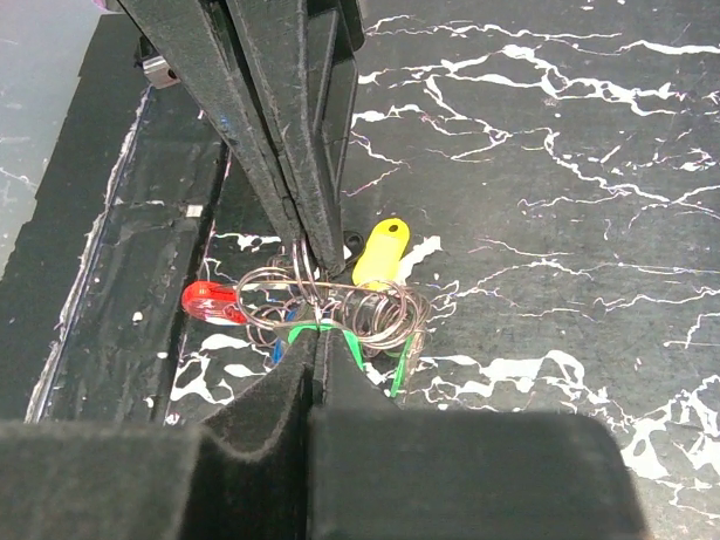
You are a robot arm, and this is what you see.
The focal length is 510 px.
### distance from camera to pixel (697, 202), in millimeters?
295

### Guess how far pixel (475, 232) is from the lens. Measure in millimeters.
297

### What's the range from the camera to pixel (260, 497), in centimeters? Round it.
5

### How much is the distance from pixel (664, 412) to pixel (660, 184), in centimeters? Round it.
13

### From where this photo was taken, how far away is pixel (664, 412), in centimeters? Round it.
25

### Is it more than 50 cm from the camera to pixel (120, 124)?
Nope

